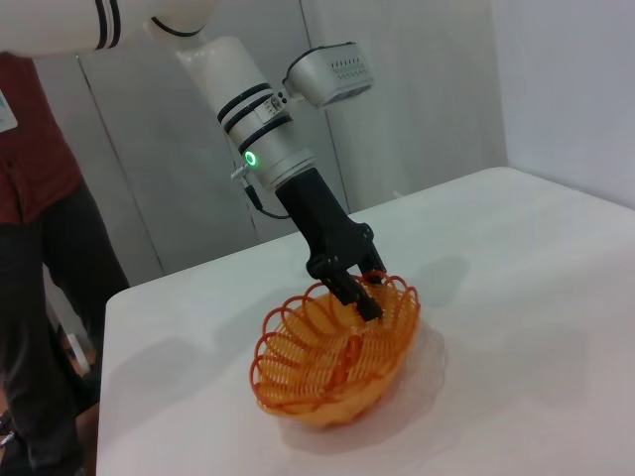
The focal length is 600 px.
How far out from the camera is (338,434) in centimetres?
45.8

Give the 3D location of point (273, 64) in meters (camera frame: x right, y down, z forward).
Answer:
(-0.166, -0.579, 1.984)

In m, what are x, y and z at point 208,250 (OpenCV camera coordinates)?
(-0.429, 0.037, 2.240)

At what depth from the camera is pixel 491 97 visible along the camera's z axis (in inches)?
41.25

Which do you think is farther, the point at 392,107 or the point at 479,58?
the point at 392,107

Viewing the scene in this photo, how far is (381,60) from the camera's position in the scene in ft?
4.77

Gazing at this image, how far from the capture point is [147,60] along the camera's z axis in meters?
1.93

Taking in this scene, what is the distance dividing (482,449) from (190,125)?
1795mm

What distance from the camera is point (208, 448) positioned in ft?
1.56

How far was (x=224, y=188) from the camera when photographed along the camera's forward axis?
215.3cm

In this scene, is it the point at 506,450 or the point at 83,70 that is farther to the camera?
the point at 83,70

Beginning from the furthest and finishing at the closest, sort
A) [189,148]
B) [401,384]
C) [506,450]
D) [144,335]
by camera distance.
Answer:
[189,148] > [144,335] > [401,384] > [506,450]

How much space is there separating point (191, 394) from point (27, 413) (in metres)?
1.11

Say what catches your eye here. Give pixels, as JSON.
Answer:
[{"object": "person", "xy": [39, 258]}]

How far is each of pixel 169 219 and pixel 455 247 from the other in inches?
63.87

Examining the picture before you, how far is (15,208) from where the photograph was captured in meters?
1.25

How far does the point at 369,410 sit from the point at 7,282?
3.551ft

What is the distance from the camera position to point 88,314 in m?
1.51
